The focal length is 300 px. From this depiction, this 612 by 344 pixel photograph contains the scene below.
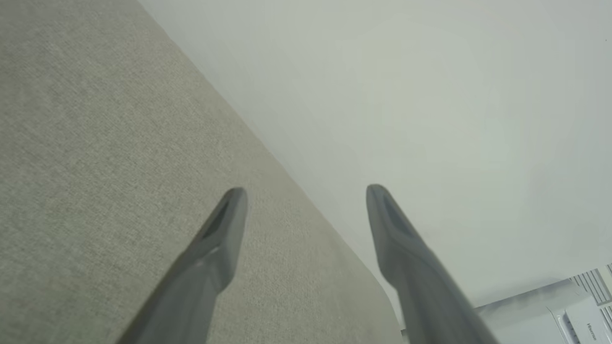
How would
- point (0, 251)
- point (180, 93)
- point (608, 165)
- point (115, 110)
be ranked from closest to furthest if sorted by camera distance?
point (0, 251) → point (115, 110) → point (180, 93) → point (608, 165)

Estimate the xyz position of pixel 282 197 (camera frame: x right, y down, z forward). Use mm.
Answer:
(-33, 36, 431)

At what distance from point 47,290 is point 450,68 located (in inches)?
26.52

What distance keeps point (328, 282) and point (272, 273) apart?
0.13 meters

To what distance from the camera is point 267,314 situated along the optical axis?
0.921 feet

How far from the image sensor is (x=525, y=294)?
3.758ft

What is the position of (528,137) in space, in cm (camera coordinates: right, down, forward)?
(54.0, -8.4, 70.0)

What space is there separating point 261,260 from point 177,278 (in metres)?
0.25

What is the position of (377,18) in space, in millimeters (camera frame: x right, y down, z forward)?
(129, -279, 543)

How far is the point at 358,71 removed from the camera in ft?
1.96

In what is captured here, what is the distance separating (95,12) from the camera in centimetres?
27.5

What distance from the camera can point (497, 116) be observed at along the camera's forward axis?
0.67 meters

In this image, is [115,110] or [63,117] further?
[115,110]

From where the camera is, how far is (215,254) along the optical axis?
7.8cm

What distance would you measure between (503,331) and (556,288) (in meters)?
0.28

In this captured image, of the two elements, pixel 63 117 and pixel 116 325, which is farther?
pixel 63 117

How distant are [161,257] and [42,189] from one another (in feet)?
0.26

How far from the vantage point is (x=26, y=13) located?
8.19 inches

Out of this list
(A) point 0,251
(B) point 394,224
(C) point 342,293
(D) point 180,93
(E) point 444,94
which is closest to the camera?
(B) point 394,224

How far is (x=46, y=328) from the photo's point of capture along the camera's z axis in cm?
14.4

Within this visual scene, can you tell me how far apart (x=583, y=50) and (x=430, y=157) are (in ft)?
1.22

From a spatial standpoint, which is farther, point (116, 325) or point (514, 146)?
point (514, 146)

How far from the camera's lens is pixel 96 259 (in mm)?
177
